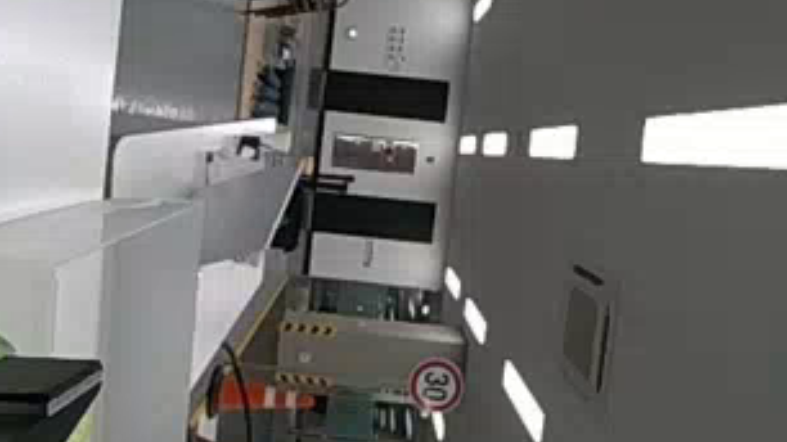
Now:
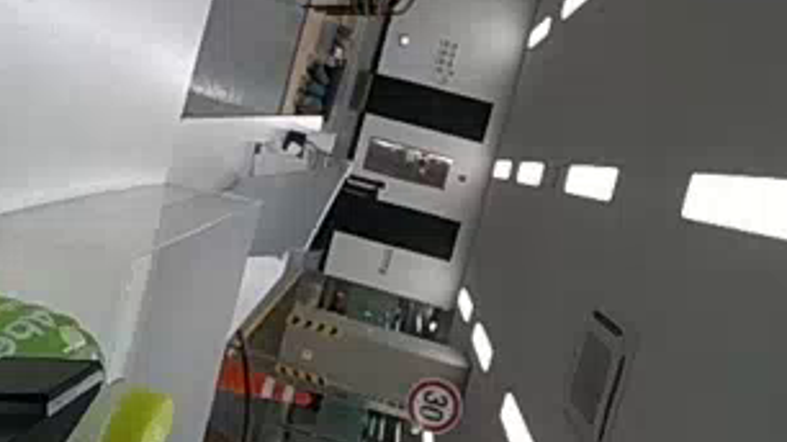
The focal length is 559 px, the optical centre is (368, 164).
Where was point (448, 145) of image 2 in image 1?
[411, 129]
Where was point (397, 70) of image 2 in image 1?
[349, 63]
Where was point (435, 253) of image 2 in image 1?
[416, 237]
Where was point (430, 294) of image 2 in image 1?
[418, 279]
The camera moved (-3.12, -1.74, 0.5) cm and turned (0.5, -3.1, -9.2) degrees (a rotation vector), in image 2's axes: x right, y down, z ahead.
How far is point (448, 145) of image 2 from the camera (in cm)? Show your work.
Same point in image 1: (411, 129)
Lens distortion: small
Corrected for the turn = (411, 129) rotated by (-0.5, 3.1, 9.2) degrees = (446, 143)
Disparity in x = 446 - 448 = -2 px, too small to triangulate
Depth by eye ≈ 779.1 cm
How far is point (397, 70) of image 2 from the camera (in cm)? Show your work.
Same point in image 1: (349, 63)
Lens distortion: small
Corrected for the turn = (349, 63) rotated by (-0.5, 3.1, 9.2) degrees = (395, 69)
Disparity in x = 395 - 397 = -2 px, too small to triangulate
Depth by eye ≈ 759.7 cm
